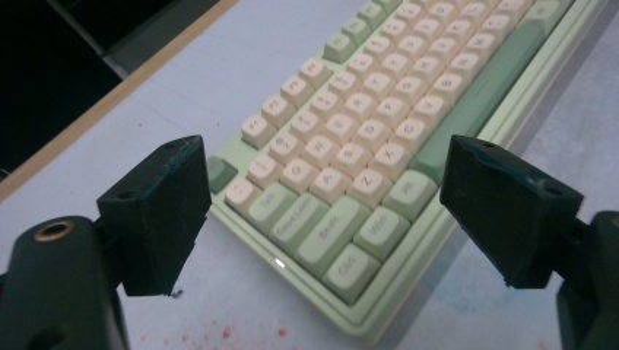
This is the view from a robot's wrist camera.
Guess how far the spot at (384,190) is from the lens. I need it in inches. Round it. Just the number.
6

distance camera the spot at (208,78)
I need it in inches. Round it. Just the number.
13

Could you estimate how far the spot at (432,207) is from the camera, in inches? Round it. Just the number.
6

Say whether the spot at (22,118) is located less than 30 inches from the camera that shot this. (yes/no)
No.

